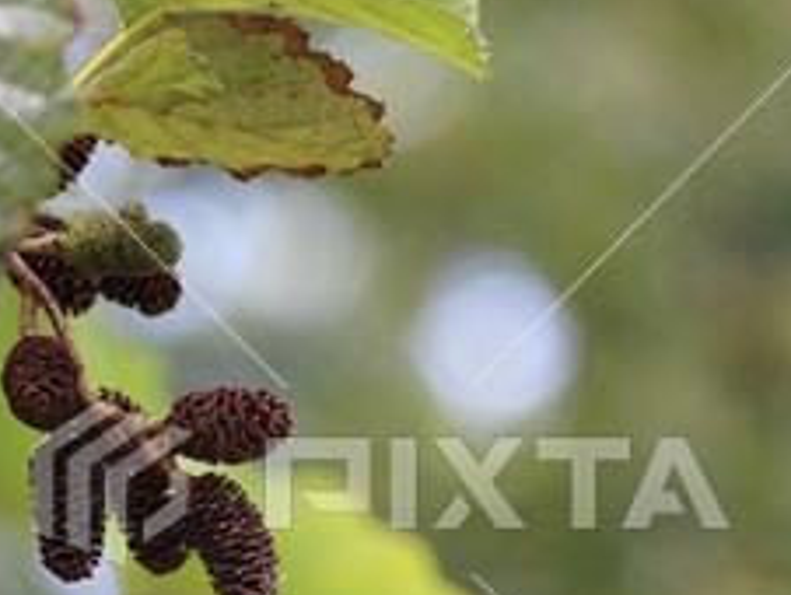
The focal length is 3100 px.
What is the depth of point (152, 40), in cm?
34.4
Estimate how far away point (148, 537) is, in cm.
33.0
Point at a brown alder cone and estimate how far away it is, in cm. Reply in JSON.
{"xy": [232, 544], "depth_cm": 32.7}
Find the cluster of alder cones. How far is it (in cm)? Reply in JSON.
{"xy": [120, 432], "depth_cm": 32.5}
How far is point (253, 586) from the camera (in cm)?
32.7
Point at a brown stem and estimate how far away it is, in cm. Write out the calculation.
Position in the image: (50, 313)
Opposite edges: (8, 250), (92, 400)
Size in pixels = √((92 − 8)² + (400 − 250)²) = 172 px
Actual size ≈ 1.8 cm
Depth = focal length × actual size ÷ size in pixels = 3100 × 1.8 ÷ 172 = 32.4 cm
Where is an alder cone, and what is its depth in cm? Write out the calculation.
Position in the image: (68, 505)
Opposite edges: (64, 442), (71, 582)
Size in pixels = √((71 − 64)² + (582 − 442)²) = 140 px
Actual size ≈ 1.5 cm
Depth = focal length × actual size ÷ size in pixels = 3100 × 1.5 ÷ 140 = 33.2 cm
